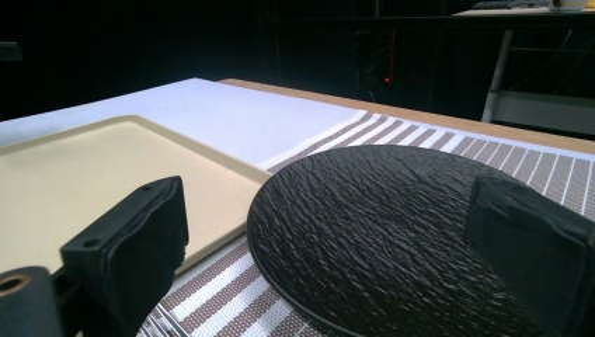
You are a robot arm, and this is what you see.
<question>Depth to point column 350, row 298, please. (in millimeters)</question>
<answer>161 mm</answer>
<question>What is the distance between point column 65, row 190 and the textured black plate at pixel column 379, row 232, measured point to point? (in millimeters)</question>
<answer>308 mm</answer>
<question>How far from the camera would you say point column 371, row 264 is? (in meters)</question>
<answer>0.188 m</answer>
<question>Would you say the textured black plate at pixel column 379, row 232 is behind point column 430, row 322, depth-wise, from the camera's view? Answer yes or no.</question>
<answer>Yes</answer>
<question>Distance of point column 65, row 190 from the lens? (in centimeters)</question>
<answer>30.7 cm</answer>
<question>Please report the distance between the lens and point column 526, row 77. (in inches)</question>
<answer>56.2 in</answer>
